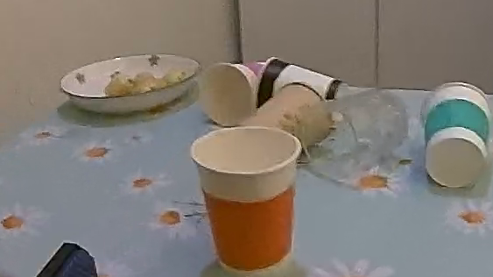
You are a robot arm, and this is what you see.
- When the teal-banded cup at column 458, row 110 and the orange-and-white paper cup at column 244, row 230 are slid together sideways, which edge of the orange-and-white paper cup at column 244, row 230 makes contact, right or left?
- Right
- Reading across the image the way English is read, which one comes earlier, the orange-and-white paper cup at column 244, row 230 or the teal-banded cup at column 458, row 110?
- The orange-and-white paper cup
